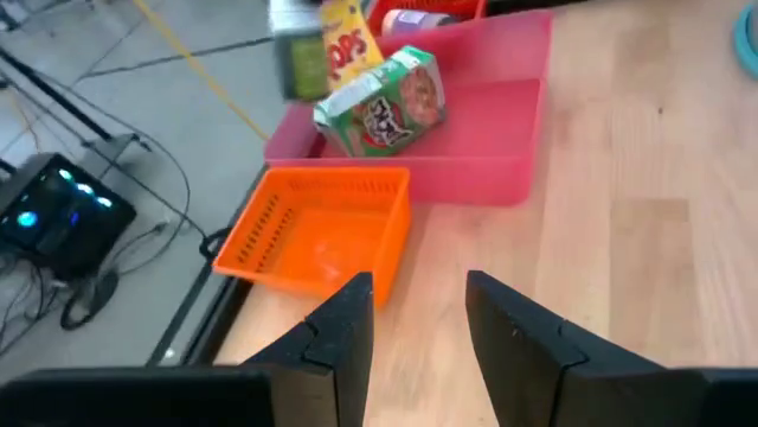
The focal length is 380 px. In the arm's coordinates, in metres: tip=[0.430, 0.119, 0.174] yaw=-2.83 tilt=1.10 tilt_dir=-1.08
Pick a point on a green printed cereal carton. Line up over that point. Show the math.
Green printed cereal carton: at (372, 118)
Going straight down, the gripper lands: below the picture
Error right in the picture: about -0.057 m
Error up in the picture: about 0.254 m
Picture right, in the arm's axes = (cos(yaw), sin(yaw)) = (cos(-2.83), sin(-2.83)) = (-0.952, -0.307)
Picture up, in the arm's axes = (-sin(yaw), cos(yaw)) = (0.307, -0.952)
Move = error right * picture right + error up * picture up = -0.057 * (-0.952, -0.307) + 0.254 * (0.307, -0.952) = (0.132, -0.224) m
New position = tip + move = (0.430, 0.119) + (0.132, -0.224) = (0.562, -0.105) m
Length of the move = sqrt(0.132^2 + (-0.224)^2) = 0.260 m
Already lined up (within 0.02 m)? 0.260 >= 0.02, so no
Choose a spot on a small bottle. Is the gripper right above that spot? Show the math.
Small bottle: at (404, 19)
Going straight down, the gripper lands: below the picture
Error right in the picture: about -0.015 m
Error up in the picture: about 0.435 m
Picture right, in the arm's axes = (cos(yaw), sin(yaw)) = (cos(-2.83), sin(-2.83)) = (-0.952, -0.307)
Picture up, in the arm's axes = (-sin(yaw), cos(yaw)) = (0.307, -0.952)
Move = error right * picture right + error up * picture up = -0.015 * (-0.952, -0.307) + 0.435 * (0.307, -0.952) = (0.148, -0.410) m
New position = tip + move = (0.430, 0.119) + (0.148, -0.410) = (0.578, -0.291) m
Length of the move = sqrt(0.148^2 + (-0.410)^2) = 0.436 m
Lined up (within 0.02 m)? 0.436 >= 0.02, so no
